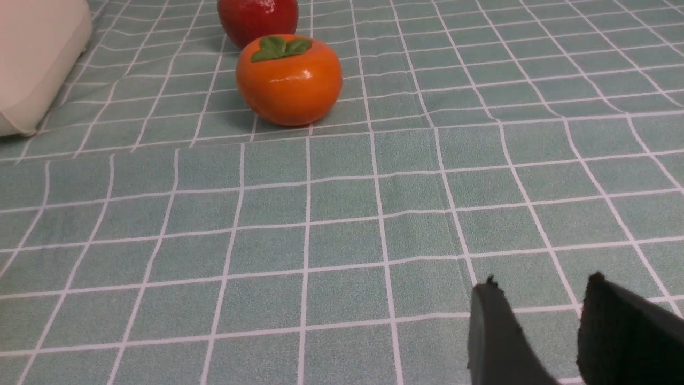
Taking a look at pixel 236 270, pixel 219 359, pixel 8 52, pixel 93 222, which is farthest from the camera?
pixel 8 52

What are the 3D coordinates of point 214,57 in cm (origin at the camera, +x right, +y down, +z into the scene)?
(-14.5, -15.1, 51.1)

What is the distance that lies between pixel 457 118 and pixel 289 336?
22.7 cm

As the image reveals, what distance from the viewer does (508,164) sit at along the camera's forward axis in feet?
1.115

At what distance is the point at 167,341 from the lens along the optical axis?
258mm

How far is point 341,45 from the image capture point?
51.3 centimetres

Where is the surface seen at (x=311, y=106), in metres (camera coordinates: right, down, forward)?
(-0.032, -0.074, 0.378)

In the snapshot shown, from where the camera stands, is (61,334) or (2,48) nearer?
(61,334)

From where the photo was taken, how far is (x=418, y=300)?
0.263 m

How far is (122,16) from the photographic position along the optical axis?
2.038ft

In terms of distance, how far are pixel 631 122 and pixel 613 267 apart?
0.493ft

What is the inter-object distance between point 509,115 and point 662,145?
0.107m

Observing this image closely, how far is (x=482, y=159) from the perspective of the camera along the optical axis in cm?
34.7

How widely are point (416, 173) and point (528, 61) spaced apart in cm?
19.4

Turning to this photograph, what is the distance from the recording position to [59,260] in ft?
1.015

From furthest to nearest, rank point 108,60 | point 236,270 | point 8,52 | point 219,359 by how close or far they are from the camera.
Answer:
point 108,60
point 8,52
point 236,270
point 219,359

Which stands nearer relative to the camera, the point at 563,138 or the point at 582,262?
the point at 582,262

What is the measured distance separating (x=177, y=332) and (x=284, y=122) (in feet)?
0.618

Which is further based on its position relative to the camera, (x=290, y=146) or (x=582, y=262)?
(x=290, y=146)

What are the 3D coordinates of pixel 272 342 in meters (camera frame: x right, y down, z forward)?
(-0.041, 0.073, 0.251)

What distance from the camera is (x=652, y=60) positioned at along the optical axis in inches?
17.01

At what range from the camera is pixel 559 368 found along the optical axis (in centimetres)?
22.8

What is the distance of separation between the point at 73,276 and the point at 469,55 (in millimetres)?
380
